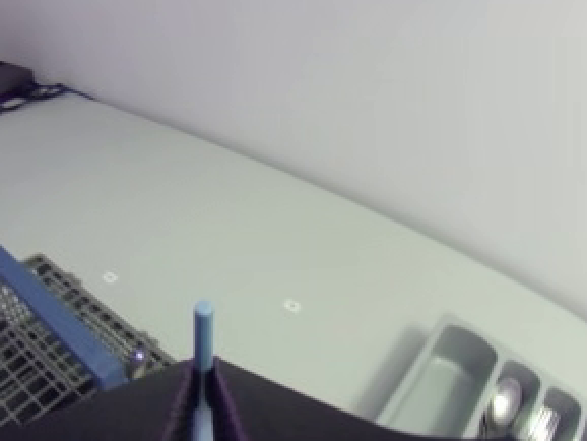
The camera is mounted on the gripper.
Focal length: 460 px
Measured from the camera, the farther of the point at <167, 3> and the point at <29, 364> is the point at <167, 3>.
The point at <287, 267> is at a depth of 61.9 cm.
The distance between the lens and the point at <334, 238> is 68.4 cm.
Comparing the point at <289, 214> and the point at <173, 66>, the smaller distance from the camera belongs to the point at <289, 214>.
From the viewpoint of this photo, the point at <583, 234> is 59.9 cm away.
